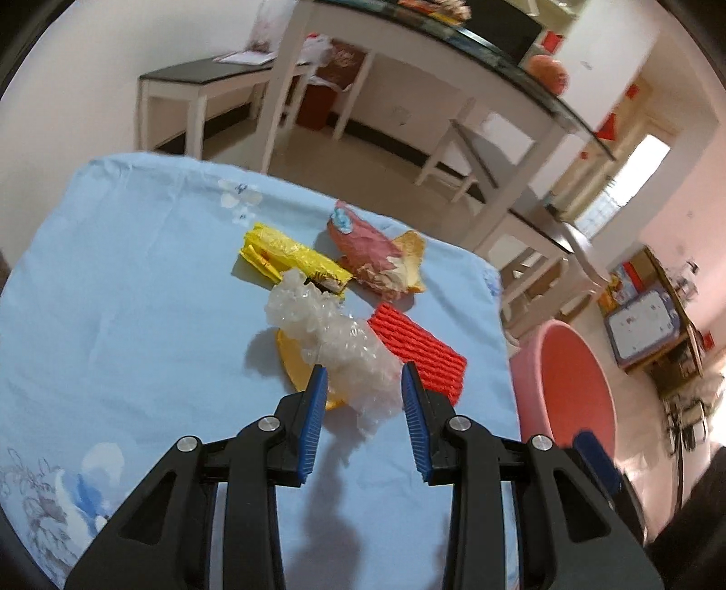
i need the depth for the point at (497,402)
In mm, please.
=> 221 mm
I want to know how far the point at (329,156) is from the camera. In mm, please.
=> 1328 mm
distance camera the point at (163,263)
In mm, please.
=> 178 mm
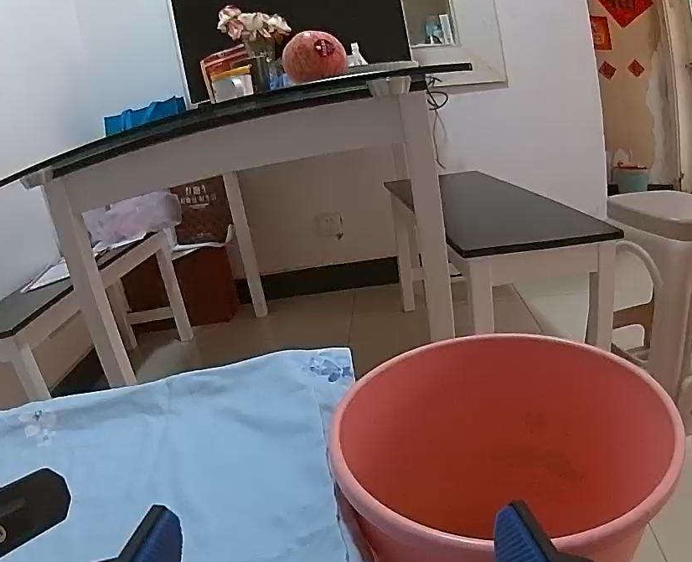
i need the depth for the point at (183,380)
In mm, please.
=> 451 mm
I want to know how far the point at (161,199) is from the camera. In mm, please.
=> 1637 mm
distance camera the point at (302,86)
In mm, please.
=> 582 mm
